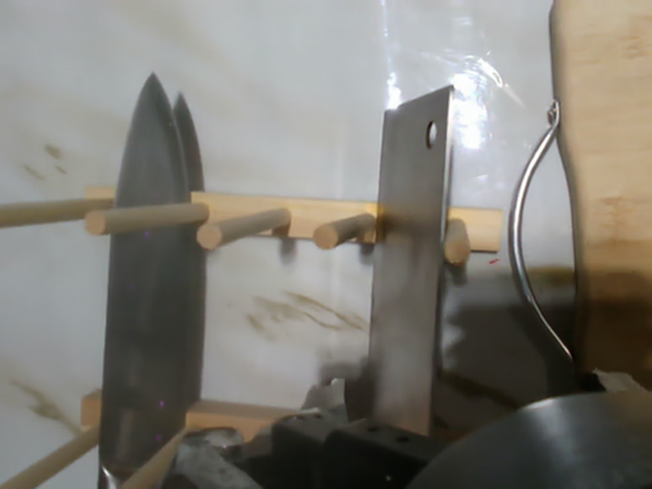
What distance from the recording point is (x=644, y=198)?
271 mm

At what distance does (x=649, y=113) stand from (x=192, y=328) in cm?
24.4

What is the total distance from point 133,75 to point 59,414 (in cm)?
19.2

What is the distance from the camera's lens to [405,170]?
0.251 meters

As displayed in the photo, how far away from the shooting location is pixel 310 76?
0.314 meters

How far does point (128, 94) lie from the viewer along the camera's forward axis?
33.3 centimetres

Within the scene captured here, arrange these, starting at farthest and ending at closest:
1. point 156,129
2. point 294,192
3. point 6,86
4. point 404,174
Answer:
point 6,86 → point 294,192 → point 156,129 → point 404,174

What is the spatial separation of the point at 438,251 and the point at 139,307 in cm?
15.6

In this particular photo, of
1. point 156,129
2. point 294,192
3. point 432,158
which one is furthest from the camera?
point 294,192

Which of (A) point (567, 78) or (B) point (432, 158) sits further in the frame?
(A) point (567, 78)

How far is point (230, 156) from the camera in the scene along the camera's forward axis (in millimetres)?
325

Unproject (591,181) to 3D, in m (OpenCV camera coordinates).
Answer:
(0.120, -0.029, 0.275)

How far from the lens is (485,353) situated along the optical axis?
1.004 feet

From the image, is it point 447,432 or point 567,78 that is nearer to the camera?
point 567,78

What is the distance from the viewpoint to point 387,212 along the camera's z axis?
27.6 centimetres

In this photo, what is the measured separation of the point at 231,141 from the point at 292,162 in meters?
0.034

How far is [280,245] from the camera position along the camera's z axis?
323 millimetres

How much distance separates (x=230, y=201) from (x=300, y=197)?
0.036 meters

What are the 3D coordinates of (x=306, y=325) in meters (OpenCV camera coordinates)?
(-0.010, 0.042, 0.323)

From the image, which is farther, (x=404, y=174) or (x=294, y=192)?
(x=294, y=192)

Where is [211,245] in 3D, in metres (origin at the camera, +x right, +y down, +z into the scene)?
(-0.039, 0.000, 0.212)

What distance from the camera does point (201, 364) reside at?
33.6cm

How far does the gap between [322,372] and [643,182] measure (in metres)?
0.180
